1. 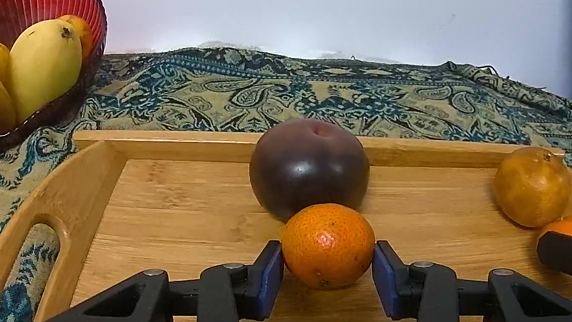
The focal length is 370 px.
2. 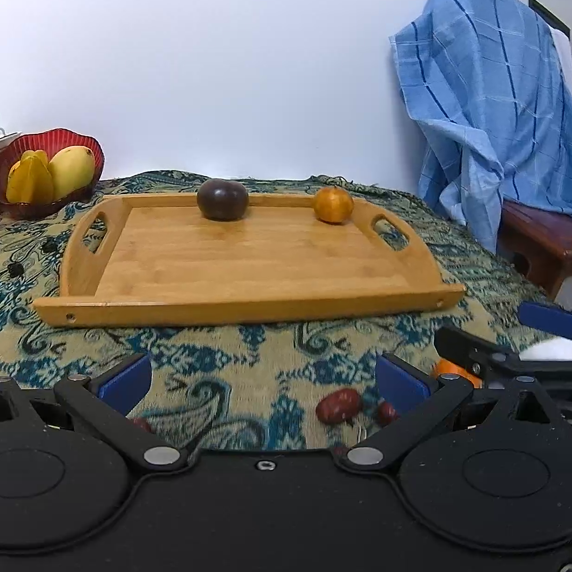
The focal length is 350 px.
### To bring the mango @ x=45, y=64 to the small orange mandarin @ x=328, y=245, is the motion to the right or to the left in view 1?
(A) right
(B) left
A

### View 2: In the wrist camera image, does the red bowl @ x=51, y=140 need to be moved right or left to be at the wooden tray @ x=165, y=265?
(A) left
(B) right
B

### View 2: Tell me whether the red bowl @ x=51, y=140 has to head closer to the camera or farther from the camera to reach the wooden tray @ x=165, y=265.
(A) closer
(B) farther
A

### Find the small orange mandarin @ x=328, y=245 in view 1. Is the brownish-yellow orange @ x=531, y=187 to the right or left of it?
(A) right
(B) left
A

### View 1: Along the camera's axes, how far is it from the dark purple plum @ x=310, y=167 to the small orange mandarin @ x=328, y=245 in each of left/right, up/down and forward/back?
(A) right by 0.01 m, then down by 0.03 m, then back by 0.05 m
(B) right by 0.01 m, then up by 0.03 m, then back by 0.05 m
A

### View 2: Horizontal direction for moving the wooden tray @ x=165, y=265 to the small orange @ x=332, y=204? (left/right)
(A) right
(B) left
A

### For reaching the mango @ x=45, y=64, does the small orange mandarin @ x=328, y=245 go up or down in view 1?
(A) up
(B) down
A

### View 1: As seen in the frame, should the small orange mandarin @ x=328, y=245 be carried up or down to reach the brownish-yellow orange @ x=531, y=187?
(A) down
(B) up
B

